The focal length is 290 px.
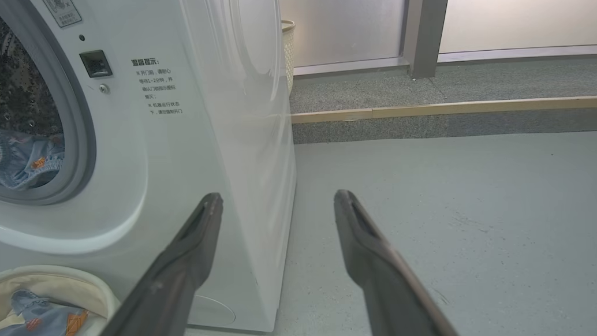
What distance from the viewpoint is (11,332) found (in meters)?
0.35

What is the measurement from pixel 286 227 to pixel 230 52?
0.45 meters

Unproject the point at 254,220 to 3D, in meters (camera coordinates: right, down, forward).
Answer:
(-0.058, 0.069, 0.373)

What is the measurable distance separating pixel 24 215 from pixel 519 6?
1.61 metres

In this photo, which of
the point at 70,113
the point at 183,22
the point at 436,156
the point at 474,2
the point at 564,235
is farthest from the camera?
the point at 474,2

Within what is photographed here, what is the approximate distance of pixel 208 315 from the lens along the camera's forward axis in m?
0.46

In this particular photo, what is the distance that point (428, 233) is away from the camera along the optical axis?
68.1 centimetres

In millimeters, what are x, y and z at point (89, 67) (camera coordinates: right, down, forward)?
(-187, -90, 234)

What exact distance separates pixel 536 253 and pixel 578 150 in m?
0.49

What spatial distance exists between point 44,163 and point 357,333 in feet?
1.82

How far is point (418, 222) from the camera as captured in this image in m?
0.71

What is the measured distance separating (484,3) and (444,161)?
27.50 inches

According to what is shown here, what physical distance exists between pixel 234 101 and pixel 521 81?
1.14 meters

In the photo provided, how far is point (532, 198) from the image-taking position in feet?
2.42

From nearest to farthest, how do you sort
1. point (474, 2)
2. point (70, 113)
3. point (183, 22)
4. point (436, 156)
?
point (183, 22)
point (70, 113)
point (436, 156)
point (474, 2)

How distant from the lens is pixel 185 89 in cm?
22.2

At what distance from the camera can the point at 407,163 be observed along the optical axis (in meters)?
0.90

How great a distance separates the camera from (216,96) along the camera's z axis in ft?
0.82

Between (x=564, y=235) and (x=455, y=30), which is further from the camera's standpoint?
(x=455, y=30)

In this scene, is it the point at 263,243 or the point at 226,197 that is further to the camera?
the point at 263,243

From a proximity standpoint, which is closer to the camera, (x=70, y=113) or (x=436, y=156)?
(x=70, y=113)

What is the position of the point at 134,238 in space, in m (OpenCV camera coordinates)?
(-0.211, 0.092, 0.351)

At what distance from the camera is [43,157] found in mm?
343
